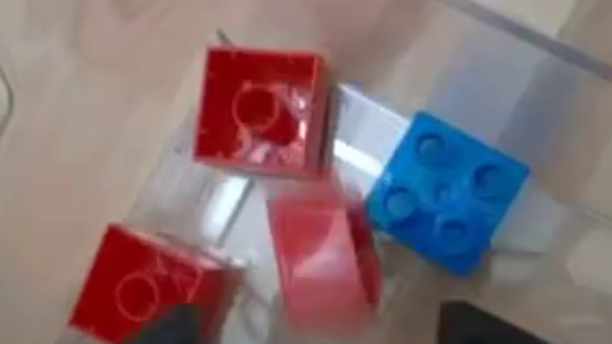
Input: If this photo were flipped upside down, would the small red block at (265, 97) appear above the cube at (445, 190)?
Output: no
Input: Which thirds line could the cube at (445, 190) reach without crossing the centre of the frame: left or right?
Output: right
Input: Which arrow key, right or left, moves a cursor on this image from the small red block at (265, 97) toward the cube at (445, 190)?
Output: right
